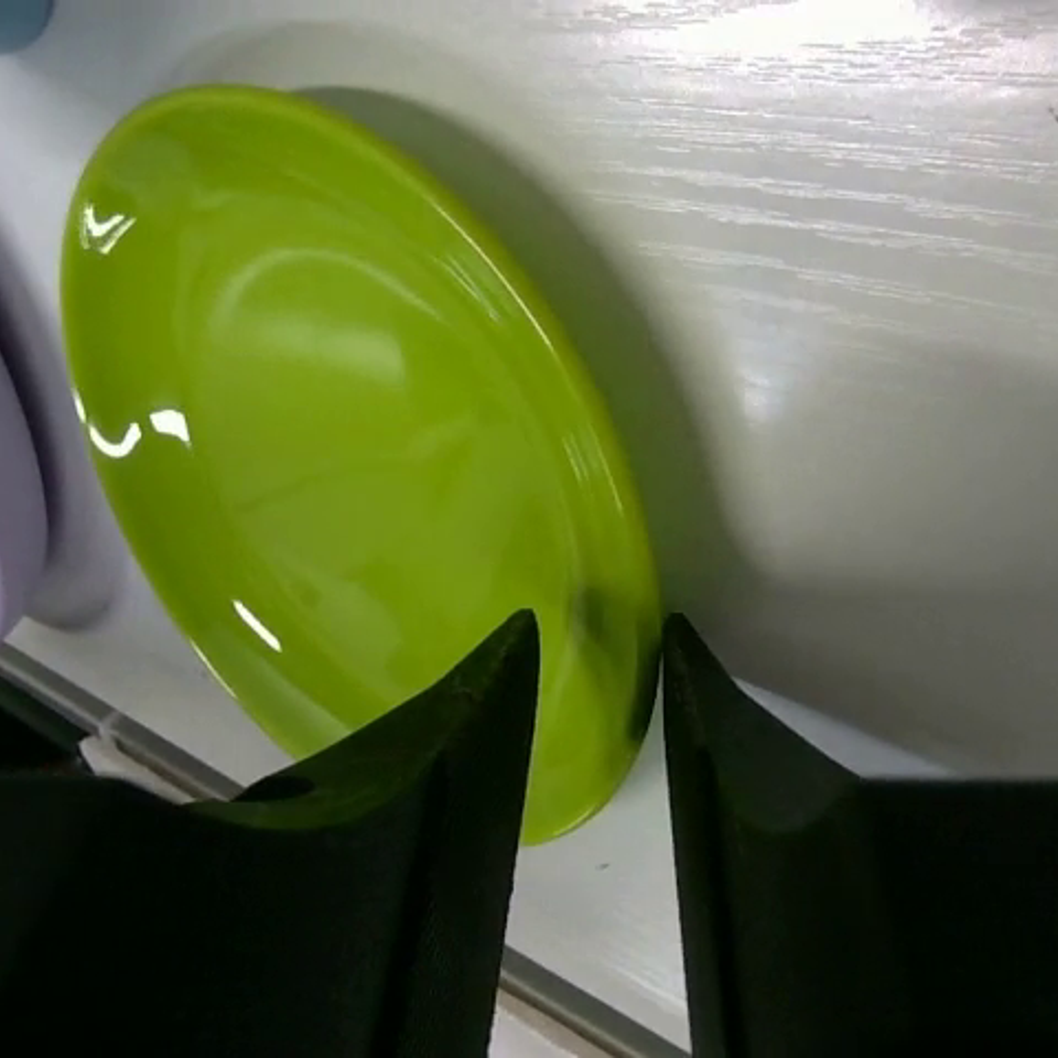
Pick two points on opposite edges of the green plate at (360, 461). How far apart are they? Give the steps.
Physical size ≈ 15.2 cm
Edges: (174, 93), (547, 838)
Size in pixels = √((547 − 174)² + (838 − 93)²) = 833 px
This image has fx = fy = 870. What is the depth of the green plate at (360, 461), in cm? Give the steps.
Distance = focal length × physical size ÷ size in pixels = 870 × 15.2 ÷ 833 = 15.9 cm
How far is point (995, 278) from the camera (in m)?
0.10
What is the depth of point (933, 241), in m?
0.10
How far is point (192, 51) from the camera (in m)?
0.15
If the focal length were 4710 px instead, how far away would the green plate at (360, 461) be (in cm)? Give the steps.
Distance = focal length × physical size ÷ size in pixels = 4710 × 15.2 ÷ 833 = 85.9 cm
